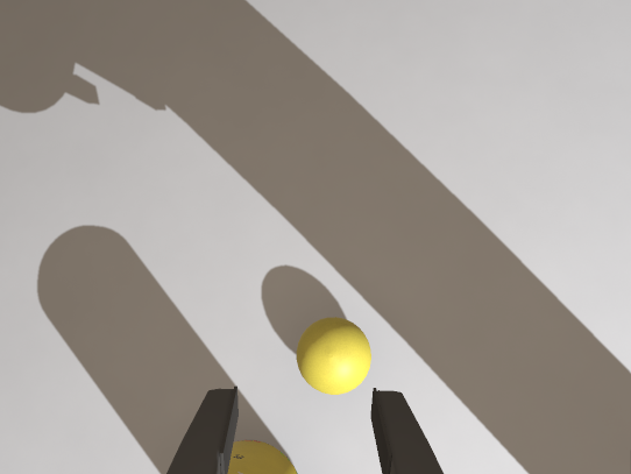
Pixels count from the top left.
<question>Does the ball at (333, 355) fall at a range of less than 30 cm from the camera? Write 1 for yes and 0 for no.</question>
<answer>1</answer>
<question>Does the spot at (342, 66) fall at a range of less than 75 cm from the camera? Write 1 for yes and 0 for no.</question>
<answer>1</answer>
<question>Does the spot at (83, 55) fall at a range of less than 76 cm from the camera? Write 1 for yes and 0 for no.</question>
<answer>1</answer>
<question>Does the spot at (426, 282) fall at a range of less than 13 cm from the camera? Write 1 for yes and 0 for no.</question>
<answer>0</answer>
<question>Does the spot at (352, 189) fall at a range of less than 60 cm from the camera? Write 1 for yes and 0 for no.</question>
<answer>1</answer>
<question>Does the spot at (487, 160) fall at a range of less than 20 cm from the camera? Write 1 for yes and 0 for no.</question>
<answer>0</answer>
